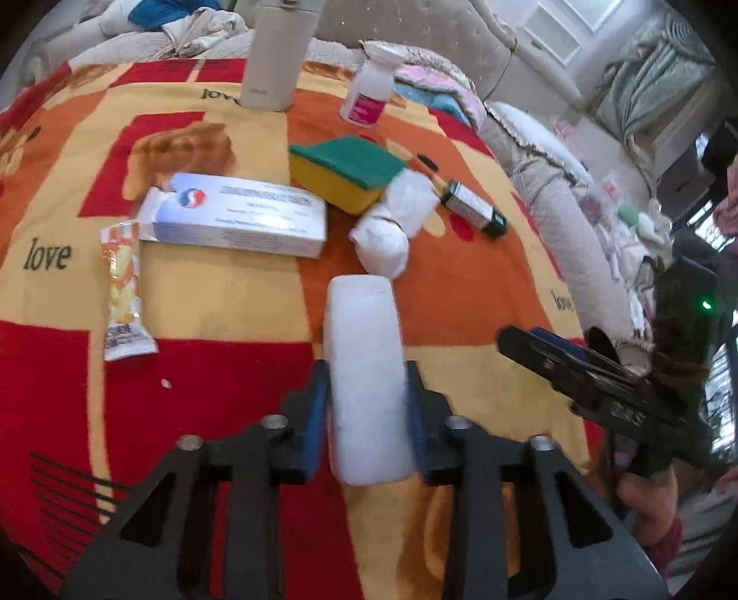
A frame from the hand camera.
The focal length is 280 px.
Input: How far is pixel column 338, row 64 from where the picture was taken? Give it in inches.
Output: 28.0 inches
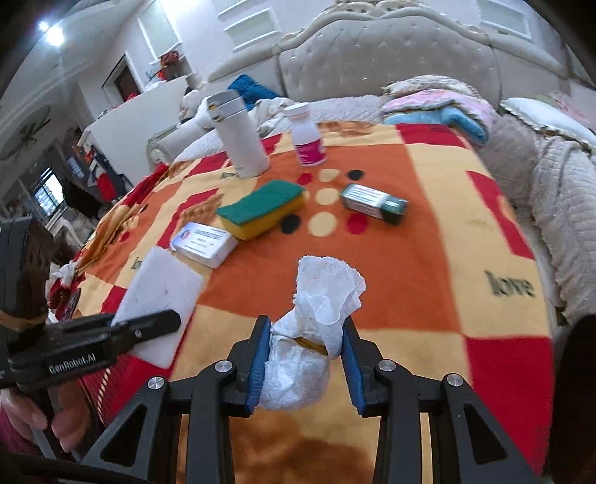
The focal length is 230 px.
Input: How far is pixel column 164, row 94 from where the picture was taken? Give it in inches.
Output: 51.9 inches
